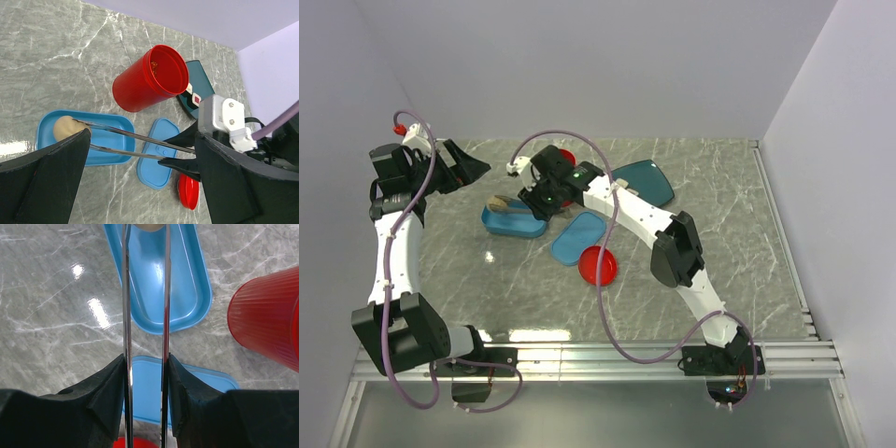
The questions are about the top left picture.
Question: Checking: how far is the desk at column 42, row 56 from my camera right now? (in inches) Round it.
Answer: 15

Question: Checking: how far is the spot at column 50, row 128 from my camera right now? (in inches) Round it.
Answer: 14

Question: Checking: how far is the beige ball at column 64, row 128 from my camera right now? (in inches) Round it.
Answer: 12

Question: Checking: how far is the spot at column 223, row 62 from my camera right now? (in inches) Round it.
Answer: 32

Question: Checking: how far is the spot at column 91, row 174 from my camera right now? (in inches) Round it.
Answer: 15

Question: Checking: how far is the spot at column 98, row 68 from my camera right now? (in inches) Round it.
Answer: 17

